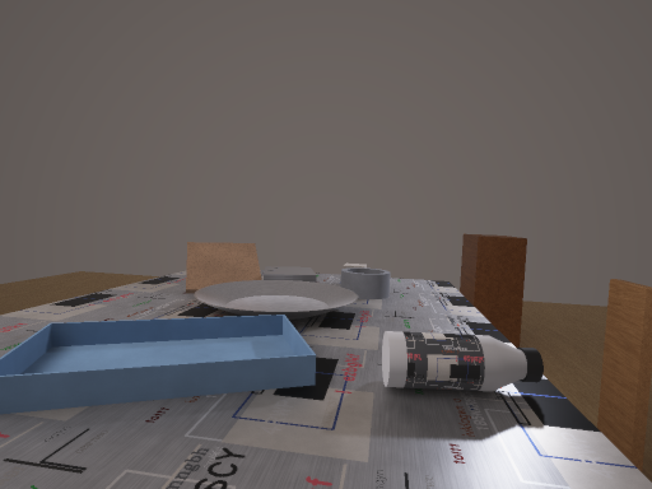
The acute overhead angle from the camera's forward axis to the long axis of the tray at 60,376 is 73 degrees.
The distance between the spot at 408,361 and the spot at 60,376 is 27 cm.
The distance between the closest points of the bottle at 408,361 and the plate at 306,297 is 16 cm.
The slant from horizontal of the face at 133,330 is 90 degrees.
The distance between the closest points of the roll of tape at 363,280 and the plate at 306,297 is 4 cm.
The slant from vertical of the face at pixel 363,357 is 90 degrees.
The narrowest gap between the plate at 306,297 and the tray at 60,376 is 2 cm.
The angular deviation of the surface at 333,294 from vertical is 66 degrees.
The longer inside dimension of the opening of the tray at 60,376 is 25 cm.
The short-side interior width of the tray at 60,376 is 14 cm.
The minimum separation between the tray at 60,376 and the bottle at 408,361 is 6 cm.
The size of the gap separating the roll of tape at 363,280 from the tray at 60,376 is 28 cm.
